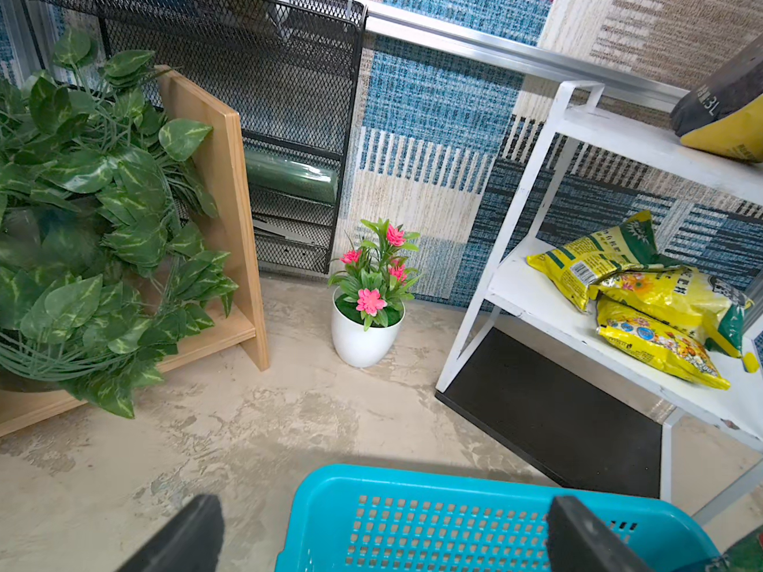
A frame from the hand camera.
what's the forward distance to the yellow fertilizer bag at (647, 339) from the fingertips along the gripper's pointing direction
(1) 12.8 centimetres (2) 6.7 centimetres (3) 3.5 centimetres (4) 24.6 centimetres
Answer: (4) 24.6 centimetres
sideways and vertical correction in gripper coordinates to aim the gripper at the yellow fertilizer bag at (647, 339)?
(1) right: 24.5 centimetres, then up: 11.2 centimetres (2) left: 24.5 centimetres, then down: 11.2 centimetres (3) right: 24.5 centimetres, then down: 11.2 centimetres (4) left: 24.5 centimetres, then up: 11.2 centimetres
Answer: (3) right: 24.5 centimetres, then down: 11.2 centimetres
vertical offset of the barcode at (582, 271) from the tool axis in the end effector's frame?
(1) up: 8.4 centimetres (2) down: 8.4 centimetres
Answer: (2) down: 8.4 centimetres
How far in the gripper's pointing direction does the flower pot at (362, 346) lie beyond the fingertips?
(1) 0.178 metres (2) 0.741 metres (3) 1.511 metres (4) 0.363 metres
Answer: (4) 0.363 metres
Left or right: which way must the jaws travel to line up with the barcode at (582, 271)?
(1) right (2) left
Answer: (1) right
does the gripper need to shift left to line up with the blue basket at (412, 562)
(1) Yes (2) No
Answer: (2) No
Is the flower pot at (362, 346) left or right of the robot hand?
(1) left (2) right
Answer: (1) left
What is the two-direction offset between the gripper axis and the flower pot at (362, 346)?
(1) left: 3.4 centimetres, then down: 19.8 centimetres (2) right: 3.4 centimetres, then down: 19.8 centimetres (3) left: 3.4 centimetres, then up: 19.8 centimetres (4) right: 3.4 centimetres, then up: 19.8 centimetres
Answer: (1) left: 3.4 centimetres, then down: 19.8 centimetres
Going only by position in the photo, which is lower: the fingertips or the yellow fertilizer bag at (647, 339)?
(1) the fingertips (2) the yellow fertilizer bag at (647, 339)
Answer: (1) the fingertips
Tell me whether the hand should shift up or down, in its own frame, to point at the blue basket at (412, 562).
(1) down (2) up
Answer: (1) down
